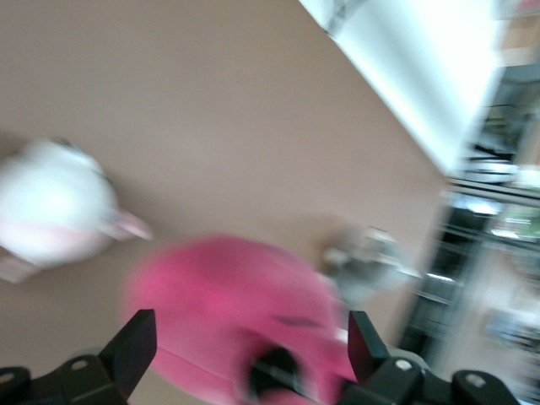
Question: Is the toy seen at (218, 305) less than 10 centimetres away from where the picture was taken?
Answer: No

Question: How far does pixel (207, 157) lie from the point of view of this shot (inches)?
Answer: 21.1 inches

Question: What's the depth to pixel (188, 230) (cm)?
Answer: 54.1 centimetres

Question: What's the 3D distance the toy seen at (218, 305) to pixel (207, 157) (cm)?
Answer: 34.9 centimetres

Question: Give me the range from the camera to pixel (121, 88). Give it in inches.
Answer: 17.1 inches

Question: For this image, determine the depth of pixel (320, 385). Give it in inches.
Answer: 7.9 inches

